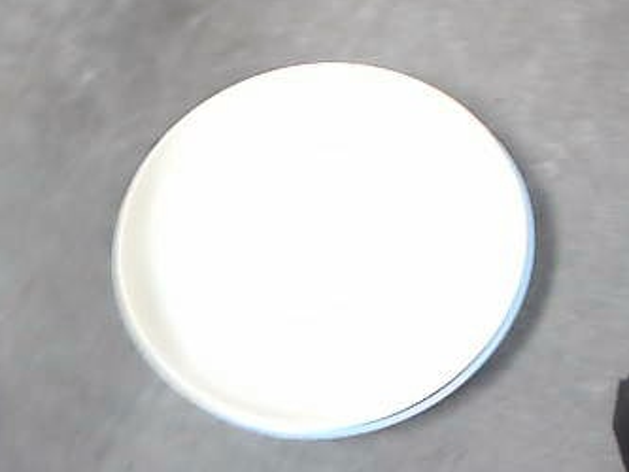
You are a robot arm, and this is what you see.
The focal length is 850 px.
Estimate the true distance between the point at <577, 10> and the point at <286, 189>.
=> 20.4 cm.
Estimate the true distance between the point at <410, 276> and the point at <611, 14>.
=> 20.1 cm.
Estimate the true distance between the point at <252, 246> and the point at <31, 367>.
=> 13.3 cm.
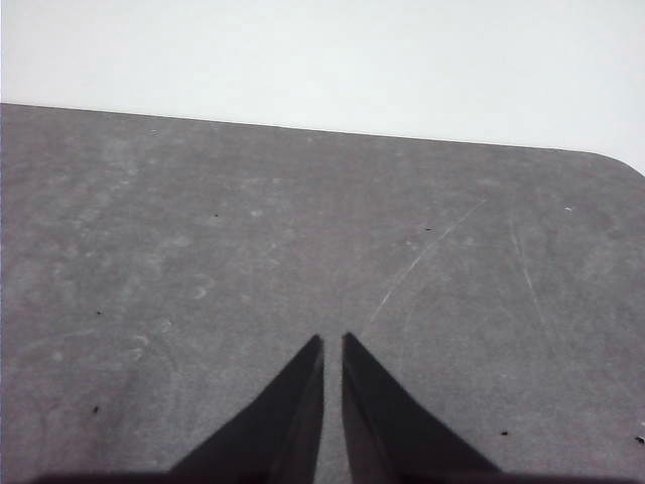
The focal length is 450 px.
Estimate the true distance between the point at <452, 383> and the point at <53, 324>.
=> 28.4 cm.
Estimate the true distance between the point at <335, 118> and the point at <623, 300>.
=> 46.2 cm.
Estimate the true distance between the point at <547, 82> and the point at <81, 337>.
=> 69.2 cm.
